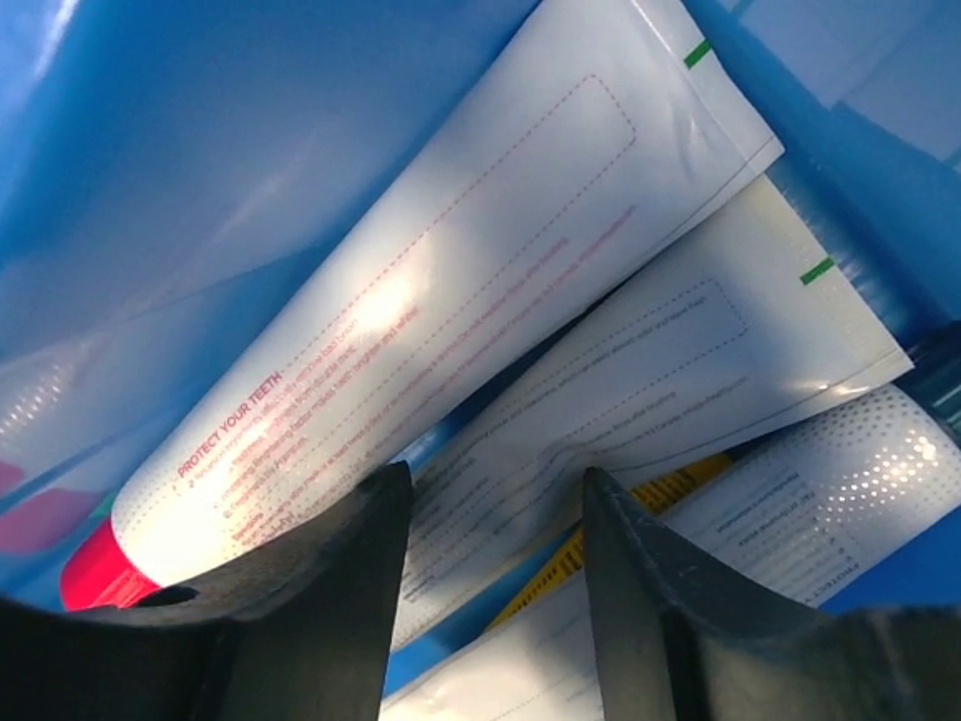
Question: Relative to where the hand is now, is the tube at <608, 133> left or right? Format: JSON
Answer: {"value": "right"}

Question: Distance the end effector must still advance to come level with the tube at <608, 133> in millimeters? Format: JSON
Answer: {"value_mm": 24}

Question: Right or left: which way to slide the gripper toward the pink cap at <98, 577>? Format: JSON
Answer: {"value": "left"}

